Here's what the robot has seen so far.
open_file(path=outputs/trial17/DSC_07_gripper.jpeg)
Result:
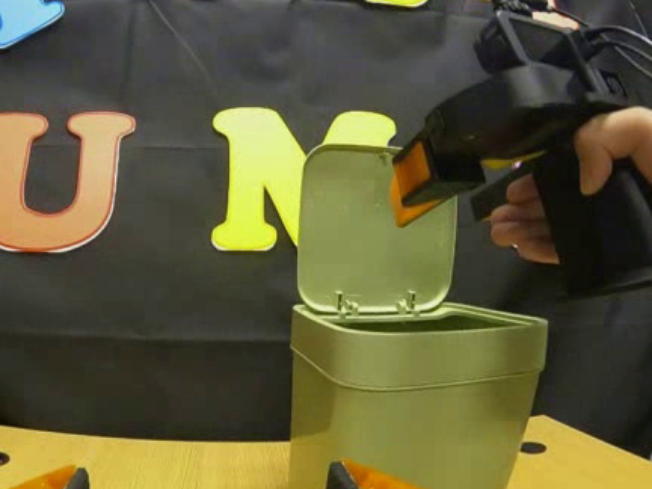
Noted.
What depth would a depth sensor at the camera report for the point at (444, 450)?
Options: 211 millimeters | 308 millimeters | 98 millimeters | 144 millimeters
308 millimeters
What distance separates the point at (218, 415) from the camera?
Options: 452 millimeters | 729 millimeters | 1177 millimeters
729 millimeters
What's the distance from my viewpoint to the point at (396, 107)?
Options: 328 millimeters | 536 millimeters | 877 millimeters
877 millimeters
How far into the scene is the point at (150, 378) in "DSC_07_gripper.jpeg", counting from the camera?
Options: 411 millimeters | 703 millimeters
703 millimeters
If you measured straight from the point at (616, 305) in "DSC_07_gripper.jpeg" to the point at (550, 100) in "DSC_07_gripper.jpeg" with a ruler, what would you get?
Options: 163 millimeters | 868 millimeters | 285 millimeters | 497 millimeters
868 millimeters
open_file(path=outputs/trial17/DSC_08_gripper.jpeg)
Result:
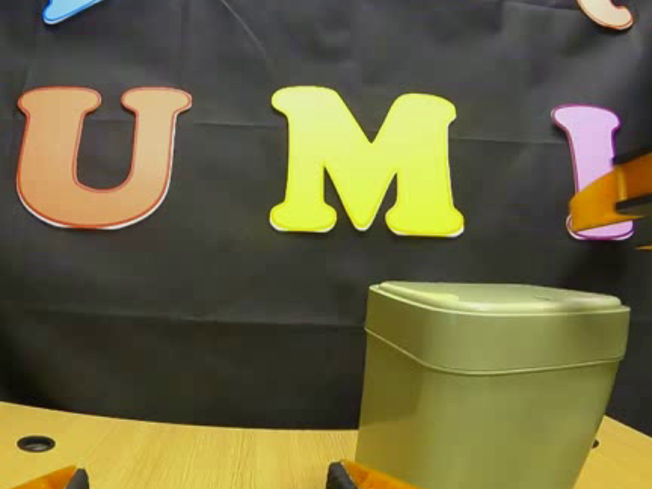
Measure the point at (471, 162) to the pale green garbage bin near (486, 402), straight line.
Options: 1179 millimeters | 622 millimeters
622 millimeters
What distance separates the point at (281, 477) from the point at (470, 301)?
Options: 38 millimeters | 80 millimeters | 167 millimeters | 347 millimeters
347 millimeters
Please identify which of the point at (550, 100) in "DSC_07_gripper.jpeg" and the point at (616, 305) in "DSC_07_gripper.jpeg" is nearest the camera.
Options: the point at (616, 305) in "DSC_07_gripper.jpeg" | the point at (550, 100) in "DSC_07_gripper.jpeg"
the point at (550, 100) in "DSC_07_gripper.jpeg"
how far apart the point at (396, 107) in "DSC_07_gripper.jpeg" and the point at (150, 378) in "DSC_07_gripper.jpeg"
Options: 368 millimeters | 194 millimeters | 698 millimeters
698 millimeters
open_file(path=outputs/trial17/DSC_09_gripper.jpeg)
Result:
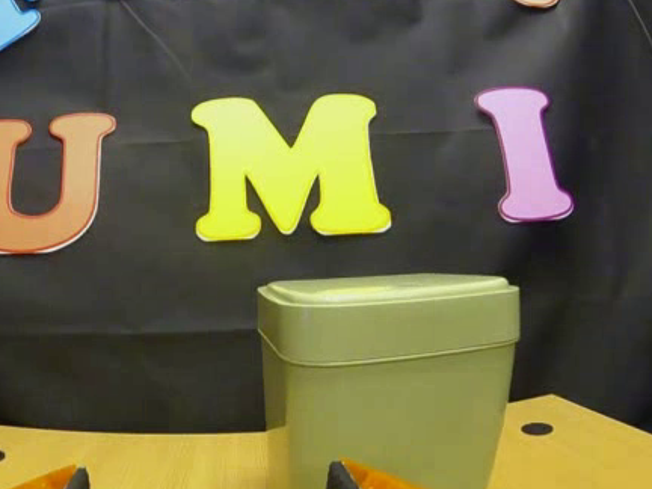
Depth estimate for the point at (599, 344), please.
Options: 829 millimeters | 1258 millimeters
829 millimeters
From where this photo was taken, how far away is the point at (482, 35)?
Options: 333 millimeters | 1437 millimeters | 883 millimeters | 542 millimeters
883 millimeters
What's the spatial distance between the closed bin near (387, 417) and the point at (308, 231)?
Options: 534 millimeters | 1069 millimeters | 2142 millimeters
534 millimeters
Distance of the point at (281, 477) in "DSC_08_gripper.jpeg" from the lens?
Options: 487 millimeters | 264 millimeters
487 millimeters
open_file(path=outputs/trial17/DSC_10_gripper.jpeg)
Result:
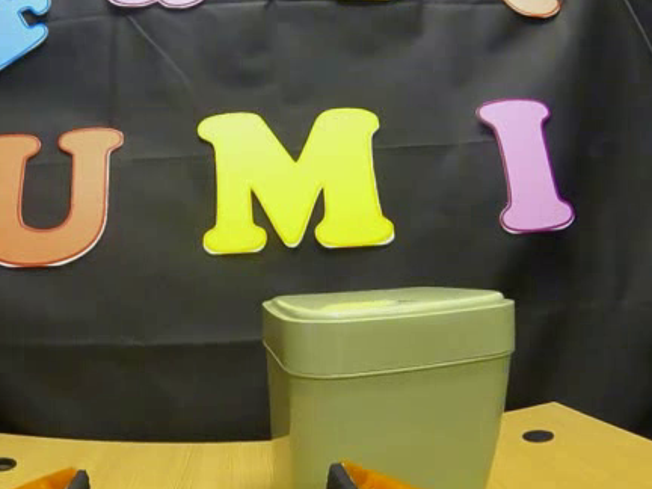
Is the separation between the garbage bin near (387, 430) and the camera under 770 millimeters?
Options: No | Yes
Yes
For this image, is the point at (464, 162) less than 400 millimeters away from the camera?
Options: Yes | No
No
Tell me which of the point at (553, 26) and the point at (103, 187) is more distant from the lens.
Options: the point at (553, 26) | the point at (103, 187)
the point at (553, 26)
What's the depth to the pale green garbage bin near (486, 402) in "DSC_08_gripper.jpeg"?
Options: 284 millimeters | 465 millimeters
284 millimeters
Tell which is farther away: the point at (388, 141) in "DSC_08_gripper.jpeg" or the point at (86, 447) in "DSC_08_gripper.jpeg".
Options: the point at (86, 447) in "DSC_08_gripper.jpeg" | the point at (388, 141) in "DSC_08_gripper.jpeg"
the point at (388, 141) in "DSC_08_gripper.jpeg"
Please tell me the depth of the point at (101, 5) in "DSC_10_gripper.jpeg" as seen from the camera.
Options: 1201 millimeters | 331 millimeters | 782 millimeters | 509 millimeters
782 millimeters
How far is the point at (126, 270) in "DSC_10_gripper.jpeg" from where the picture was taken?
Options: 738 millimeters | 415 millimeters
738 millimeters
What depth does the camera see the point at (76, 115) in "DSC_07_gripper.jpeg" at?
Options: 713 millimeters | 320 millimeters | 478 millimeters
713 millimeters
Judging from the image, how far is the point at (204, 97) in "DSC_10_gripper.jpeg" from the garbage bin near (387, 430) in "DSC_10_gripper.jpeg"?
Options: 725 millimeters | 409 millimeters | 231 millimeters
725 millimeters
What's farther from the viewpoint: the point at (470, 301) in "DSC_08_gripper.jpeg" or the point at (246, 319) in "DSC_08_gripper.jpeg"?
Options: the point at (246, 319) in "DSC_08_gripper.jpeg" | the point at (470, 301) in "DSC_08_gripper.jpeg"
the point at (246, 319) in "DSC_08_gripper.jpeg"
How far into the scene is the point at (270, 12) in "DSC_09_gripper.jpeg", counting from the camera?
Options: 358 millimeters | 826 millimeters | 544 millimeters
826 millimeters
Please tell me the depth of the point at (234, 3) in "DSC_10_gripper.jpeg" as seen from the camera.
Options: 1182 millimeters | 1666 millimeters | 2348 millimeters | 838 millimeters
838 millimeters
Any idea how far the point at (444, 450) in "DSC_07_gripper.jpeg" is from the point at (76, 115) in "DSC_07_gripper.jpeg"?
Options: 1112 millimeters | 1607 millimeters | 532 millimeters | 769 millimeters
769 millimeters
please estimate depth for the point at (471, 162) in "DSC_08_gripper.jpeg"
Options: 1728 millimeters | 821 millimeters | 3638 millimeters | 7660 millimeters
821 millimeters
